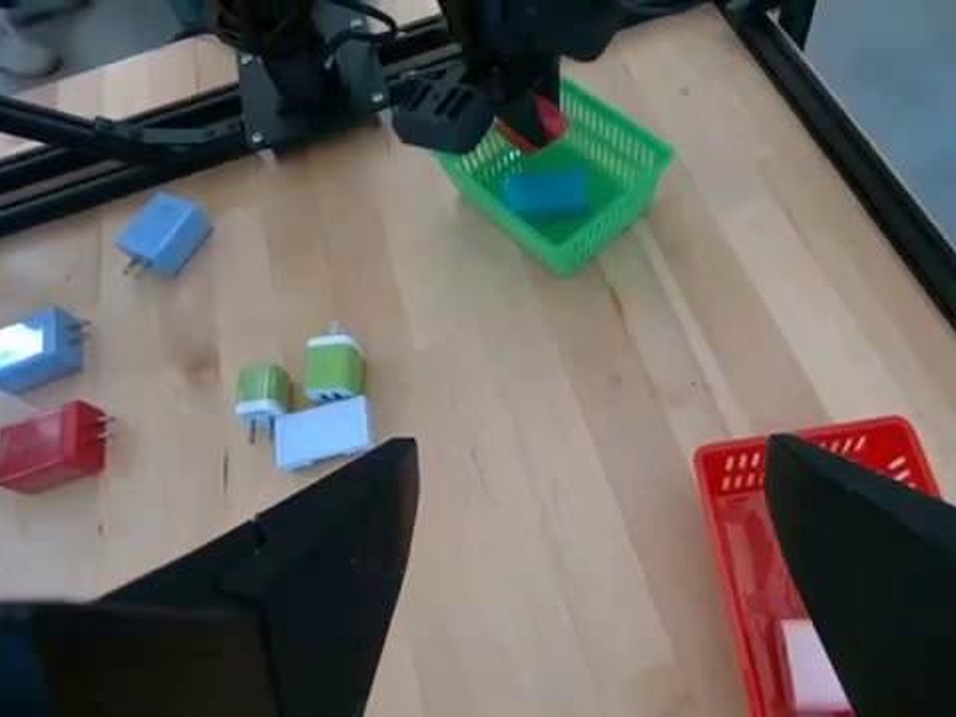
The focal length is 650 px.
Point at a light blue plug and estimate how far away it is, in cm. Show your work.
Location: (168, 230)
Endpoints: (134, 217), (187, 259)
Apparent size = sqrt((187 - 134)^2 + (259 - 217)^2) = 68 px
True size: about 5.3 cm
Distance = focal length * true size / apparent size = 650 * 5.3 / 68 = 50.7 cm
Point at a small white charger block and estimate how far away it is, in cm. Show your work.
Location: (323, 435)
Endpoints: (276, 447), (367, 421)
Apparent size = sqrt((367 - 276)^2 + (447 - 421)^2) = 95 px
True size: about 6.3 cm
Distance = focal length * true size / apparent size = 650 * 6.3 / 95 = 43.1 cm
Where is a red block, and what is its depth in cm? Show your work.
Location: (52, 445)
Endpoints: (39, 414), (62, 480)
Apparent size = sqrt((62 - 39)^2 + (480 - 414)^2) = 70 px
True size: about 4.8 cm
Distance = focal length * true size / apparent size = 650 * 4.8 / 70 = 44.6 cm
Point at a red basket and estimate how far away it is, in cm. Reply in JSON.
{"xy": [875, 441], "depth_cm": 34.2}
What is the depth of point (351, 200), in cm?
52.8
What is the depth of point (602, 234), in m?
0.449
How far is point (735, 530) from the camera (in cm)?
37.2
